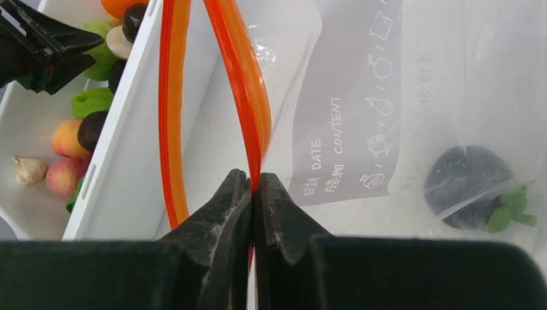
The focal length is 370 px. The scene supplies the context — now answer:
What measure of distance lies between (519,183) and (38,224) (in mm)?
529

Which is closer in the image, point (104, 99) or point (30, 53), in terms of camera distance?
point (30, 53)

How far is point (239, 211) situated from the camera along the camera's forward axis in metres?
0.10

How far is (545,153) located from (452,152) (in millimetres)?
69

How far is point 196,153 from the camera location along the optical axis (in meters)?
0.51

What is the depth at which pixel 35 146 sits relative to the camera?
0.59 m

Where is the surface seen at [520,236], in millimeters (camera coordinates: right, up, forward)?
(198, -65, 306)

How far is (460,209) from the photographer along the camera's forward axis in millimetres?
324

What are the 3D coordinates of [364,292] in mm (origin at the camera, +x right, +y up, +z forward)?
(8, -12, 33)

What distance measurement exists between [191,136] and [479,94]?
0.35 meters

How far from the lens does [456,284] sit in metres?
0.03

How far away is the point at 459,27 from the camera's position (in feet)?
1.11

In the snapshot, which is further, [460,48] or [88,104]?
[88,104]

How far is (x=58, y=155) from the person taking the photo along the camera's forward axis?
605 mm

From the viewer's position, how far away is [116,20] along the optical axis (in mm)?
594

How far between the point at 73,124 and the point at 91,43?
162 millimetres

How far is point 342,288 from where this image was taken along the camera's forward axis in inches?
1.34

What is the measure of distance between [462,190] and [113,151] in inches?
13.32

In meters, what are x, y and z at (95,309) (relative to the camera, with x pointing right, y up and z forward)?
(-0.015, -0.013, 0.032)

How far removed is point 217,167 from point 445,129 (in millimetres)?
277

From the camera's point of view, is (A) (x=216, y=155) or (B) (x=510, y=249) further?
(A) (x=216, y=155)

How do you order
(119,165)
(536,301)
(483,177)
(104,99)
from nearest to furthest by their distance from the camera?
(536,301) < (483,177) < (119,165) < (104,99)

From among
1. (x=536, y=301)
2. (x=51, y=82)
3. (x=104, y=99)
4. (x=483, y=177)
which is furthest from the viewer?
(x=104, y=99)
